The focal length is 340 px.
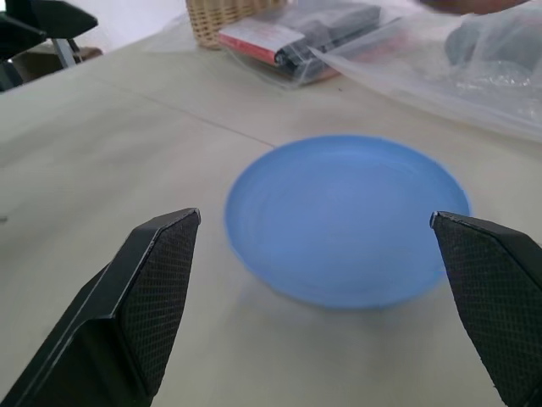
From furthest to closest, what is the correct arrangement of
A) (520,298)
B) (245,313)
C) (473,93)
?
(473,93) → (245,313) → (520,298)

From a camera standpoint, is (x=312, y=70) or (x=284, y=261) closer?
(x=284, y=261)

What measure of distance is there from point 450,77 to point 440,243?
39.6cm

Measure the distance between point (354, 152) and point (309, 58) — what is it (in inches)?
8.70

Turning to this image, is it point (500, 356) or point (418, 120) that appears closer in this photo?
point (500, 356)

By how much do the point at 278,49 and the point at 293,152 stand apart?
0.196 m

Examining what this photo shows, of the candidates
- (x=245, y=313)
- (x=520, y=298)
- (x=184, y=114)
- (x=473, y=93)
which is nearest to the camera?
(x=520, y=298)

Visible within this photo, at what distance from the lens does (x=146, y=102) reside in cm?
53.1

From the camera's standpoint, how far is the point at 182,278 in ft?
0.280

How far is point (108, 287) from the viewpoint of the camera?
6.1cm

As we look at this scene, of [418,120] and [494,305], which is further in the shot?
[418,120]

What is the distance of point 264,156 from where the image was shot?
334 mm

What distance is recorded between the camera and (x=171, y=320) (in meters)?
0.077

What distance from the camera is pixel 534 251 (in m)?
0.069

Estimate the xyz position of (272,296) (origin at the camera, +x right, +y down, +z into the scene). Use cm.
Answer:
(0.4, 6.6, 23.7)

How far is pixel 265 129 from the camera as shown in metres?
0.422

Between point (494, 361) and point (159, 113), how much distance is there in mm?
503

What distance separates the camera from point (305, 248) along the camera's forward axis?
0.264 meters

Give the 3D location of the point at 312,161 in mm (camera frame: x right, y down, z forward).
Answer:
(47, -42, 344)

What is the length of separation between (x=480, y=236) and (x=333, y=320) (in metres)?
0.154

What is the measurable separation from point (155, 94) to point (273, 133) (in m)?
0.255

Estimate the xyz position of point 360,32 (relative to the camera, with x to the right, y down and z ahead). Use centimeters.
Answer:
(15.1, -27.4, 53.3)

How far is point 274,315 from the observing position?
22.5cm
